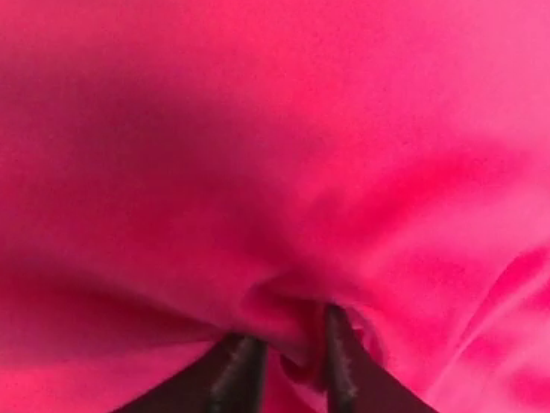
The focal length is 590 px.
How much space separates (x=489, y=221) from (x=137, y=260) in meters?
0.09

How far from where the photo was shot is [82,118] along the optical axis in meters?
0.11

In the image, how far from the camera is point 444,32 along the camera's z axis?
131 mm

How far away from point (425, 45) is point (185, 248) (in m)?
0.07

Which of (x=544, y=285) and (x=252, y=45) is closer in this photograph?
(x=252, y=45)

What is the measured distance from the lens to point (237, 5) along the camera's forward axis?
0.11m

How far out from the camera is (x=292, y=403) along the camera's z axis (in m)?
0.16

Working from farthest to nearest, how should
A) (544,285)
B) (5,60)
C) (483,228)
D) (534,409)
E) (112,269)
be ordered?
(534,409) → (544,285) → (483,228) → (112,269) → (5,60)

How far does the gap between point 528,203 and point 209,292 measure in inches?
3.73

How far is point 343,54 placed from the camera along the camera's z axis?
0.12m

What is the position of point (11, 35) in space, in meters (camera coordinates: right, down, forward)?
(-0.044, -0.028, 0.102)

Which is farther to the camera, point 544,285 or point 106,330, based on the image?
point 544,285

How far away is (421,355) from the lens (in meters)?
0.17

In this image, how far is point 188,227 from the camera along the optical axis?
0.13 metres

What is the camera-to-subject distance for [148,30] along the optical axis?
4.27 inches

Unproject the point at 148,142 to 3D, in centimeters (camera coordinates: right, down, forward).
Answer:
(-2.4, -1.2, 11.7)

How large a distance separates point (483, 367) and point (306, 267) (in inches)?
3.69

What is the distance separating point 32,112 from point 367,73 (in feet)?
0.22

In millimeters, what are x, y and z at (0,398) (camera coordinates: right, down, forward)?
(-62, 43, 132)

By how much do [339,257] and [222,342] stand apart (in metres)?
0.04

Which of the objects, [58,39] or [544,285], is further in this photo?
[544,285]

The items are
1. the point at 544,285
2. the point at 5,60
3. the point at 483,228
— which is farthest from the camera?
the point at 544,285

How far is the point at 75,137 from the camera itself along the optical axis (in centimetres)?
11.3
